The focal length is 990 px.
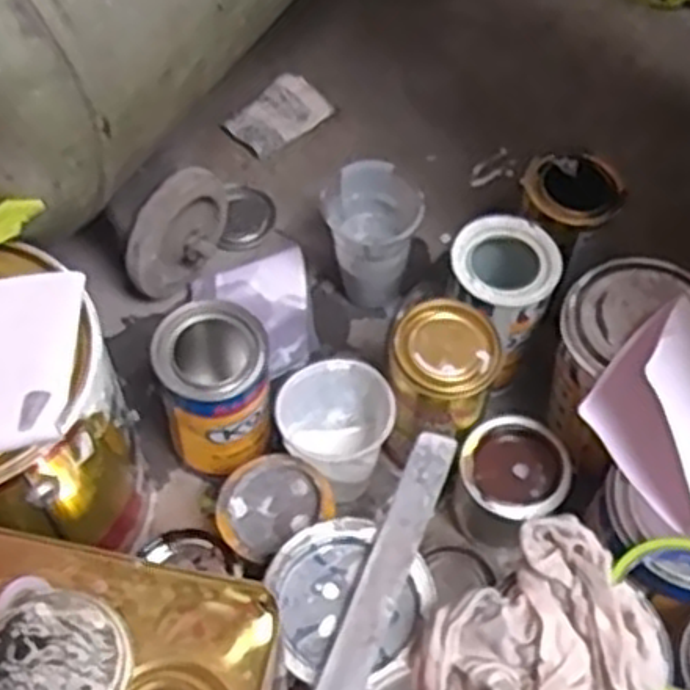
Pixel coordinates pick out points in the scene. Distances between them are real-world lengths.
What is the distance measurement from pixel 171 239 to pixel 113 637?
40.9 centimetres

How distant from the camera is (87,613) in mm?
424

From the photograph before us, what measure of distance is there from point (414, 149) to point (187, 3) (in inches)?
15.48

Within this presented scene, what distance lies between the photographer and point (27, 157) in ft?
1.719

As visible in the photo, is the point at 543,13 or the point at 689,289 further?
the point at 543,13

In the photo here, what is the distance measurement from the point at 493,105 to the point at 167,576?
25.03 inches

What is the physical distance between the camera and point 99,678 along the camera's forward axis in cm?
41.2

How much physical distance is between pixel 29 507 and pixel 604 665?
32.0cm

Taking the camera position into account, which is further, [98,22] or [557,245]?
[557,245]

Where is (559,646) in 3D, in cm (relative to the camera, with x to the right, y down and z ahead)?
(11.2, 15.8, 51.7)

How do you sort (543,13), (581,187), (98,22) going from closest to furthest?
(98,22) → (581,187) → (543,13)

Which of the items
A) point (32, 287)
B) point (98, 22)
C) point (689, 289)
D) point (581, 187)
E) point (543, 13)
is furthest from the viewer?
point (543, 13)

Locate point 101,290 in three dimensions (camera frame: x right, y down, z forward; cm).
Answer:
(-19.8, -4.4, 80.8)

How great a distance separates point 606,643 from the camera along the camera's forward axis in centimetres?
51.2

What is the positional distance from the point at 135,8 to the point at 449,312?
27.3cm

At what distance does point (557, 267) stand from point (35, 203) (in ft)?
1.136

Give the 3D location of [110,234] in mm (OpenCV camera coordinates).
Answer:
(-184, -87, 779)

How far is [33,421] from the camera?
1.690 ft

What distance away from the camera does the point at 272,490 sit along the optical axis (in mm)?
663

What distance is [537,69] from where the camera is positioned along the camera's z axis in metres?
0.959

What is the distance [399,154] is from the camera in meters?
0.915

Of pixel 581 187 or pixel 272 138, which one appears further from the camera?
pixel 272 138

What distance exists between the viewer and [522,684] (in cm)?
51.7
